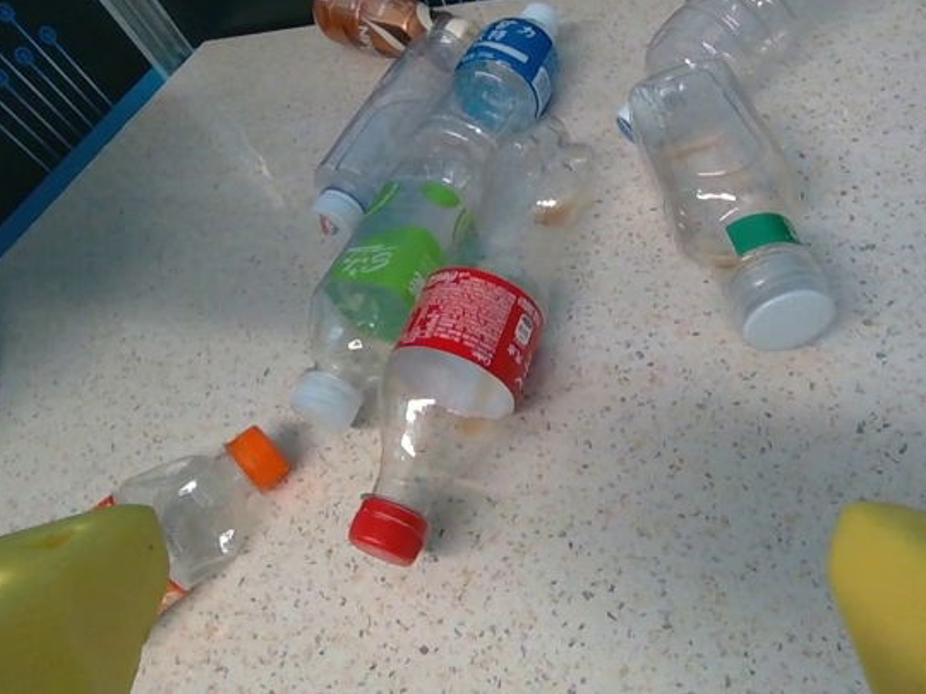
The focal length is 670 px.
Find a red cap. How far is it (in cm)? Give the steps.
Pixel: (388, 530)
Edge pixels: (355, 514), (421, 547)
Apparent span = sqrt((421 - 355)^2 + (547 - 514)^2) = 74 px
Actual span ≈ 3.0 cm
Depth = focal length * actual span / apparent span = 670 * 3.0 / 74 = 27.2 cm
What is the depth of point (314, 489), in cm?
34.1
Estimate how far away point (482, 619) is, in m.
0.272
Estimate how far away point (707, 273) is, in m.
0.343
